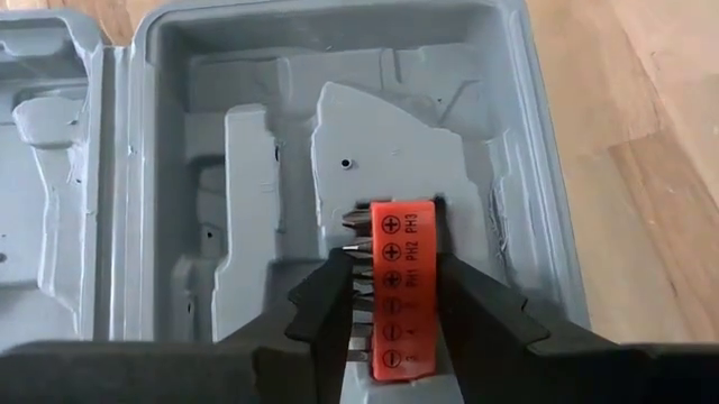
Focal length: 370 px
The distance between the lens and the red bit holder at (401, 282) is 91 mm.
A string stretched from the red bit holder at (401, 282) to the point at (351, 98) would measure 58 mm.
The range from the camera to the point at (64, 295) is 102 mm.
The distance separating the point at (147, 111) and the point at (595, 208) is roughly 148 mm.
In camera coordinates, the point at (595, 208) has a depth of 124 mm.
